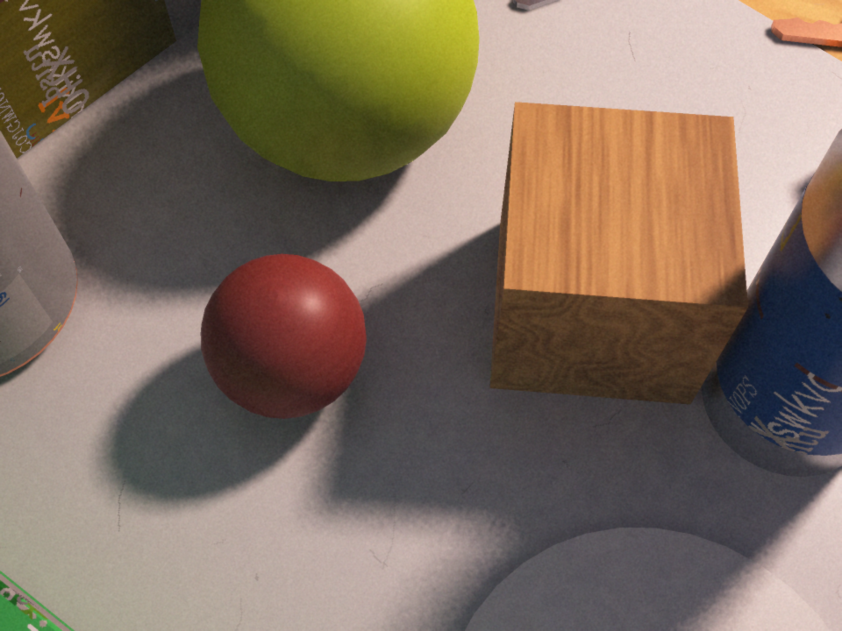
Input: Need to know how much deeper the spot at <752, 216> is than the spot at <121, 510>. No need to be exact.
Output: 0.04 meters
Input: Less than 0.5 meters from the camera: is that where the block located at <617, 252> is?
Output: yes
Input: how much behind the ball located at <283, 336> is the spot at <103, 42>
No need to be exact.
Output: 0.07 meters
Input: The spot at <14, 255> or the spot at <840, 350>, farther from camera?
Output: the spot at <14, 255>
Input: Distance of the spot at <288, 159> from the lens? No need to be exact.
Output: 0.26 meters
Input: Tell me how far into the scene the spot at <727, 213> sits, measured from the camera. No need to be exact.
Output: 0.22 meters
